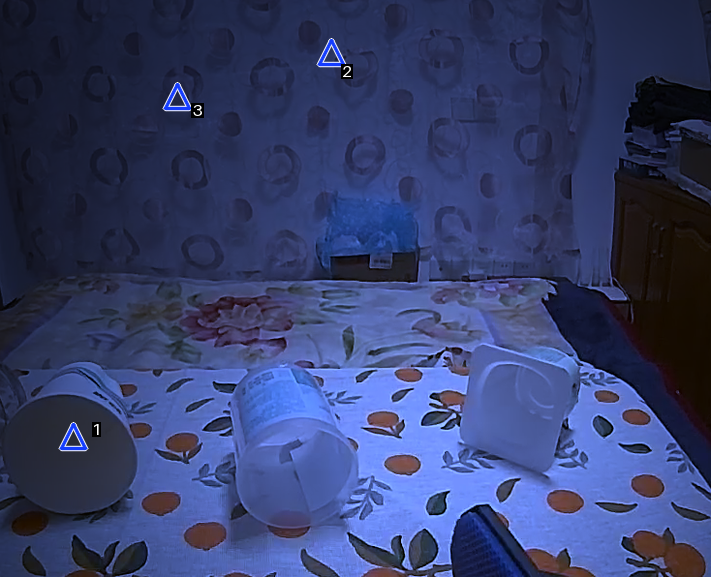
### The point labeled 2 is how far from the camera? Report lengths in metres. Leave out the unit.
2.06

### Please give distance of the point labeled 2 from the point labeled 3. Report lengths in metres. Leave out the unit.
0.59

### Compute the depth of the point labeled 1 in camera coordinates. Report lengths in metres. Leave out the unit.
0.27

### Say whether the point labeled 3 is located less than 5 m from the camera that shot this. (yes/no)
yes

